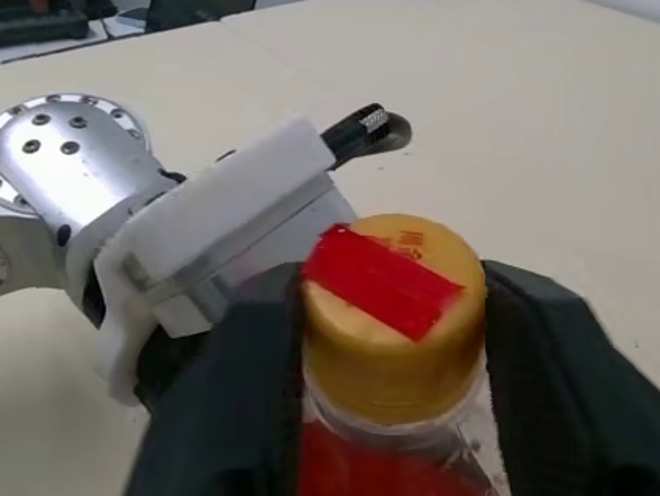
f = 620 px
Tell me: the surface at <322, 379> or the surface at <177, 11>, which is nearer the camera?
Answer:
The surface at <322, 379>.
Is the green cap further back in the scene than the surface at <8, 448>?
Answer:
Not in frame.
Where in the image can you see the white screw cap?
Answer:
No white screw cap visible.
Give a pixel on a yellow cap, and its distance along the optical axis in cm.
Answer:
<393, 309>, 9 cm
